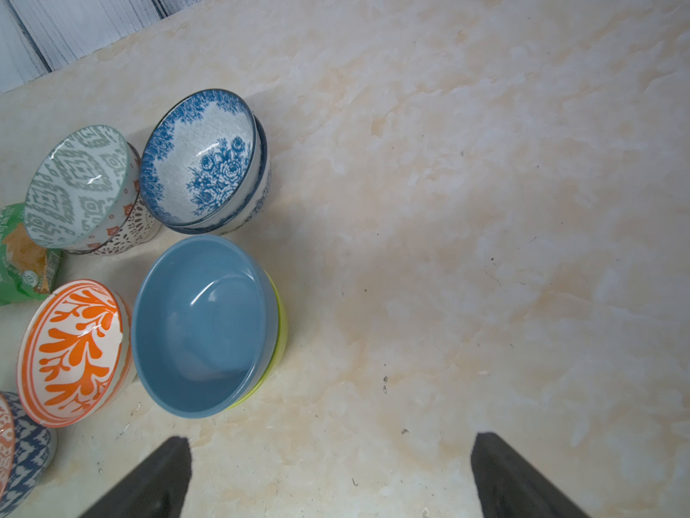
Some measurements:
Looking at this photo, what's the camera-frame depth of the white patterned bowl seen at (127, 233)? 0.261 m
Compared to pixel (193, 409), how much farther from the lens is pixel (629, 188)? 0.043 m
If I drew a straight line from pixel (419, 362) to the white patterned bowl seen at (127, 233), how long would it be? 0.281 m
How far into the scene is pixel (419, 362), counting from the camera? 0.223 m
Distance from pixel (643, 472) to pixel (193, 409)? 0.282 m
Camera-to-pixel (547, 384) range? 0.204 m
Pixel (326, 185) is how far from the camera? 0.278 m
